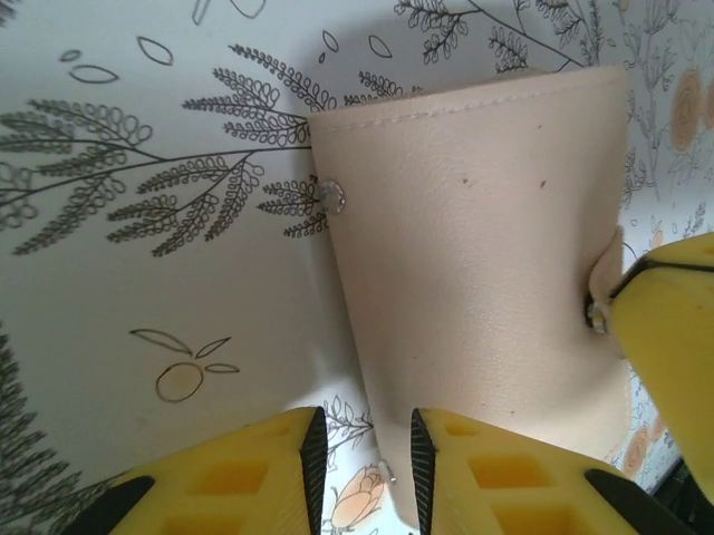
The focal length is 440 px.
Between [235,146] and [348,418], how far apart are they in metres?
0.071

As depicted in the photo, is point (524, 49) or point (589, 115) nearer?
point (589, 115)

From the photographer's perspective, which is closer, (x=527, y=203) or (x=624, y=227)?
(x=527, y=203)

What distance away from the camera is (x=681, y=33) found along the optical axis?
0.636ft

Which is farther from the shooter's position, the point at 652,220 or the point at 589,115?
the point at 652,220

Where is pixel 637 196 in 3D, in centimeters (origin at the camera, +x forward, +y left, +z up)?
(19.7, -12.7, 3.3)

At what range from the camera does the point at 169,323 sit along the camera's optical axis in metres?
0.079

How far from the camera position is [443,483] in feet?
0.211

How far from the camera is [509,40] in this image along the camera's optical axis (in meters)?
0.123

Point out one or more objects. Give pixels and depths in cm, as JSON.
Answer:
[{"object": "card holder", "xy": [480, 245], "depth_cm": 8.1}]

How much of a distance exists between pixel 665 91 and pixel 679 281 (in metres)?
0.167

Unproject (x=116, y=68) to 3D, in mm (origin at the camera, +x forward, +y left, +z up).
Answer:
(67, 38, 31)

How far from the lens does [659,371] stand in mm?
79

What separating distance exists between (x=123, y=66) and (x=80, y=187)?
0.066 ft

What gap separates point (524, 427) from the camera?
0.329 ft

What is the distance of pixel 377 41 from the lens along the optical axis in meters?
0.095

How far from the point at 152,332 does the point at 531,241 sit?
73 mm

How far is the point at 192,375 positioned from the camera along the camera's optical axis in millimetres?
84
